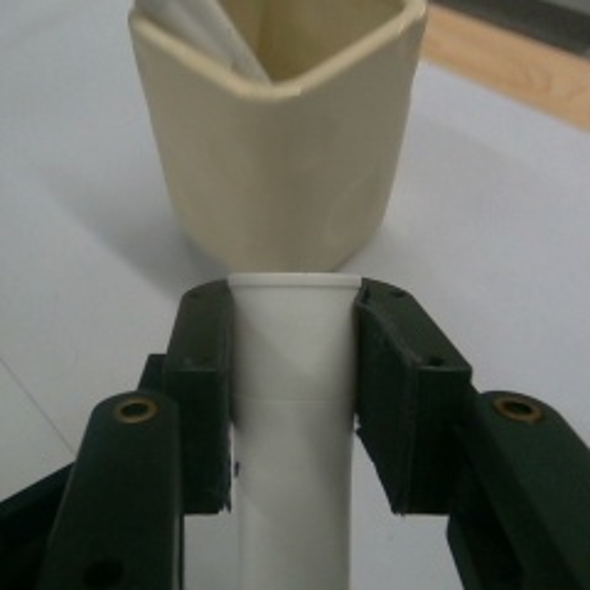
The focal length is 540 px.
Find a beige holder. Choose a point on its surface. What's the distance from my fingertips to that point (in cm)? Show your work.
Where the fingertips would meet: at (287, 325), depth ≈ 11.2 cm
Beige holder: at (279, 151), depth ≈ 16.2 cm
Forward = object depth - fingertip depth = 16.2 - 11.2 = 5.0 cm
Right of the fingertips ≈ 0.2 cm
Down from the fingertips ≈ -5.0 cm
Distance = sqrt(forward^2 + right^2 + down^2) = sqrt(5.0^2 + 0.2^2 + (-5.0)^2) = 7.1 cm
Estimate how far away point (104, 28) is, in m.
0.382
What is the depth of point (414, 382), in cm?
7.1
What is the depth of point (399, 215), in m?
0.261
